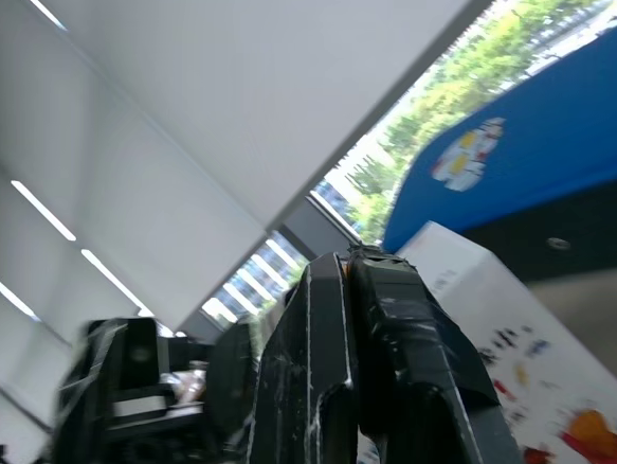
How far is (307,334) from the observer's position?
0.064 m

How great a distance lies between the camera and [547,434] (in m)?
0.185

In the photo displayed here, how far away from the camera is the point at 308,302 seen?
7.1 centimetres

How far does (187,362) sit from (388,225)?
329 millimetres

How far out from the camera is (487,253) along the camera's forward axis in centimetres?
18.3

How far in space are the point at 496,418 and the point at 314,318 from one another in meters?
0.029

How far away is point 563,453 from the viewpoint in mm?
184

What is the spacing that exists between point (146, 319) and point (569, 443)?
200mm

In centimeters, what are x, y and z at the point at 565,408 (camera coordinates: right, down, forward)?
(11.2, 7.7, 18.2)

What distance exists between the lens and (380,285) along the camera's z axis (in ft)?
0.237

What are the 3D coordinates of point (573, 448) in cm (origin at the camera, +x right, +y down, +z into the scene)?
(11.6, 9.5, 18.3)

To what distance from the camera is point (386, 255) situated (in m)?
0.088

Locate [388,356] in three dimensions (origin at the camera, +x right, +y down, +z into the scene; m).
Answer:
(0.012, 0.018, 0.061)

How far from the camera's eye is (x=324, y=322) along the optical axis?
0.215 feet

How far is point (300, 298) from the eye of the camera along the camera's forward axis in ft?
0.243

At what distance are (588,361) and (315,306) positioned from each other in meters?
0.167
